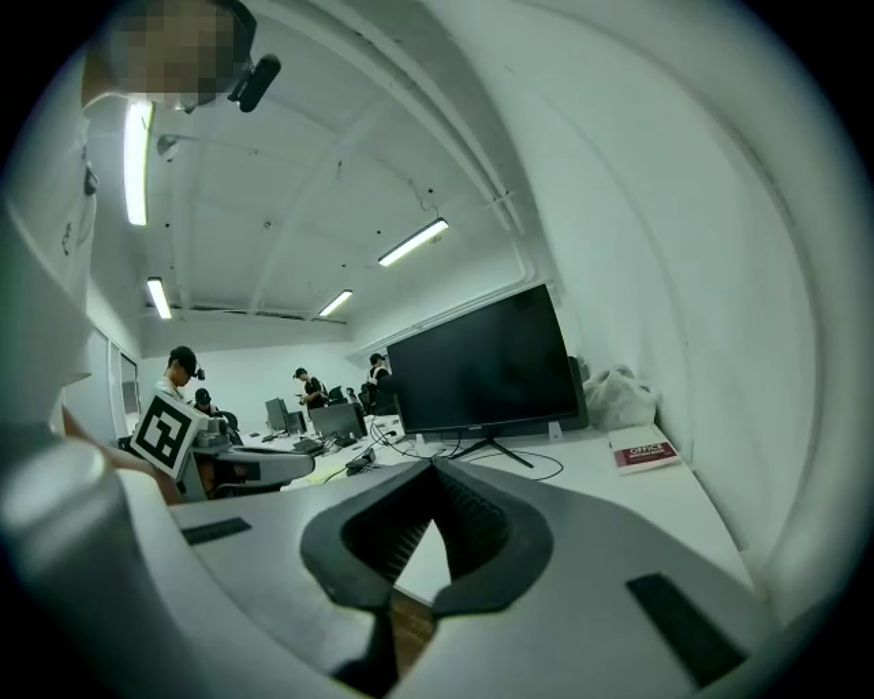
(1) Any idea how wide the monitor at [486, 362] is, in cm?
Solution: I'd put it at 35.5 cm.
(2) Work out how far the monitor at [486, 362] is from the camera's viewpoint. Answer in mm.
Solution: That's 586 mm.
